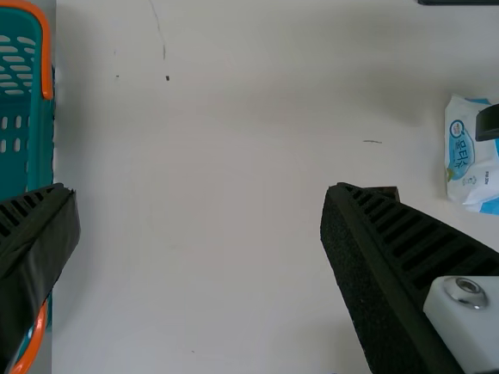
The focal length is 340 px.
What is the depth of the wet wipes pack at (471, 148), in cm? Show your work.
Physical size ≈ 12.9 cm
Edge pixels: (471, 100), (471, 210)
Size in the image = 210 - 100 = 110 px
Depth = focal length × physical size / size in the image = 340 × 12.9 / 110 = 39.9 cm
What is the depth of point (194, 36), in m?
0.418
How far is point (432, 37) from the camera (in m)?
0.446
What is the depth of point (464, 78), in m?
0.434
